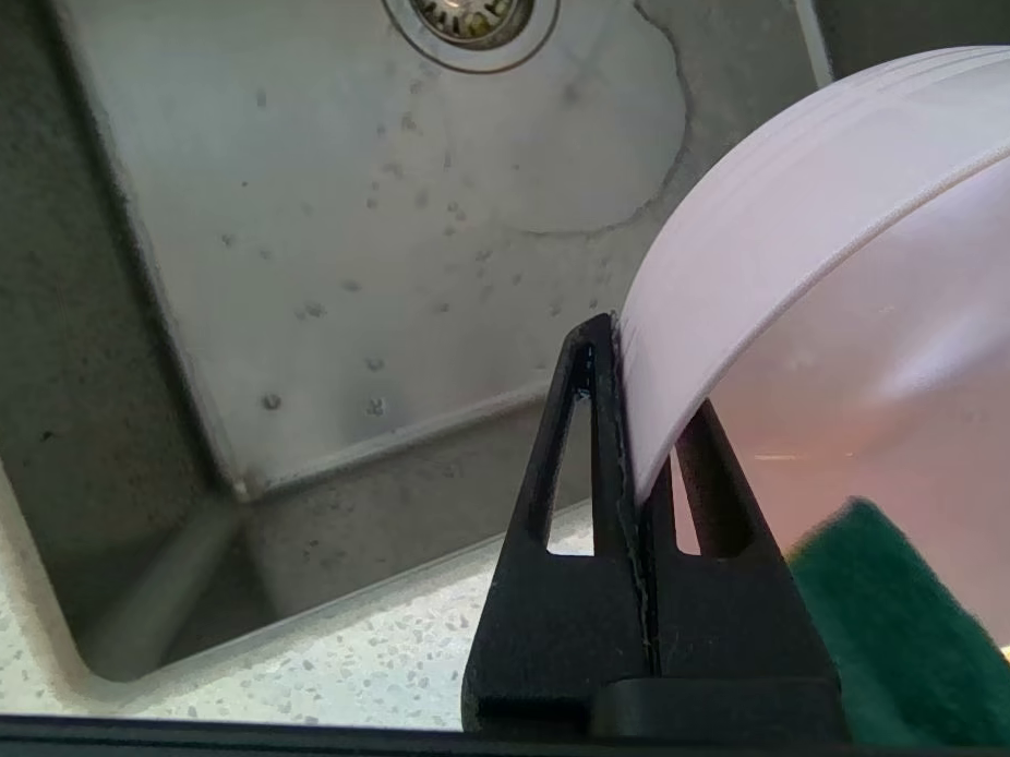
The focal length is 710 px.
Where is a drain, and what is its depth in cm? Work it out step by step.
Position in the image: (475, 16)
Edge pixels: (394, 22), (554, 22)
Size in the image = 554 − 394 = 160 px
Actual size ≈ 10.5 cm
Distance = focal length × actual size ÷ size in the image = 710 × 10.5 ÷ 160 = 46.6 cm
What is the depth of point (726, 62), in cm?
50.8
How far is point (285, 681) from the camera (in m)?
0.223
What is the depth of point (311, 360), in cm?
42.6
